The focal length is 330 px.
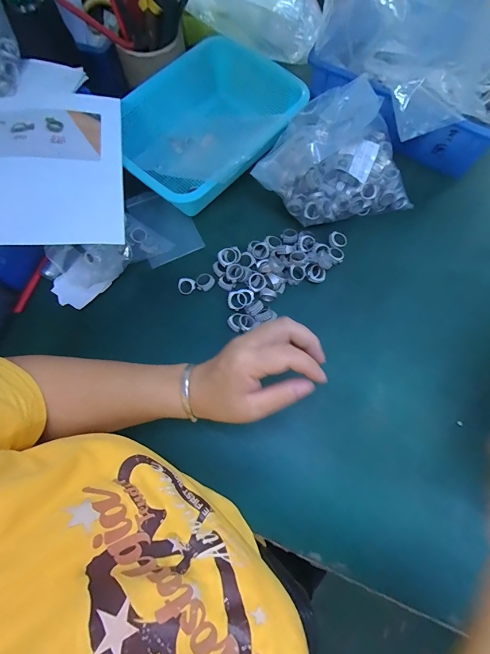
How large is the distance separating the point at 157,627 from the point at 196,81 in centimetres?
61.1

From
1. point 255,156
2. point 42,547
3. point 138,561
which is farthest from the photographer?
point 255,156

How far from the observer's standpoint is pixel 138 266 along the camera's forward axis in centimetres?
45.1

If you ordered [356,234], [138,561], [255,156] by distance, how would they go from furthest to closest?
[356,234] → [255,156] → [138,561]

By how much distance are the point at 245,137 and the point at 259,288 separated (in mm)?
205

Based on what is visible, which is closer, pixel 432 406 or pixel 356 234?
pixel 432 406

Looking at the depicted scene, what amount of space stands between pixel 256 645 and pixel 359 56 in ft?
2.005

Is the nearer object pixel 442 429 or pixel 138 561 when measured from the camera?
pixel 138 561

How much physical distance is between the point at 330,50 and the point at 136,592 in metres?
0.623

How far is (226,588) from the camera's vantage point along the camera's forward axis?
0.220 meters

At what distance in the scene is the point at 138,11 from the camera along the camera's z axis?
16.82 inches

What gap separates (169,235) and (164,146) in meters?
0.128

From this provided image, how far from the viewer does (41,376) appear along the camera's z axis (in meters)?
0.301

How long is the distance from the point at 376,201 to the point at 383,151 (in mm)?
64

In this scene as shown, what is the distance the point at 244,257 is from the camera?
44.4 centimetres

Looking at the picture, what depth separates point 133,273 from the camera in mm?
452

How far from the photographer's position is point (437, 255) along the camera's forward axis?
45.5 centimetres

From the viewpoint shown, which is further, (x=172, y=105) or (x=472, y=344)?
(x=172, y=105)

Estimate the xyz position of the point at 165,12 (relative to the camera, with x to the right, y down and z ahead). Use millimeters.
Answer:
(-100, -396, 411)

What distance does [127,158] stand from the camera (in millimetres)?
422

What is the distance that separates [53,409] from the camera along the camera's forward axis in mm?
290

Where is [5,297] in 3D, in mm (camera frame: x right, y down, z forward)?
(-304, -38, 414)

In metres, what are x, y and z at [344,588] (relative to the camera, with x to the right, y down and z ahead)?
(0.273, 0.716, 0.893)
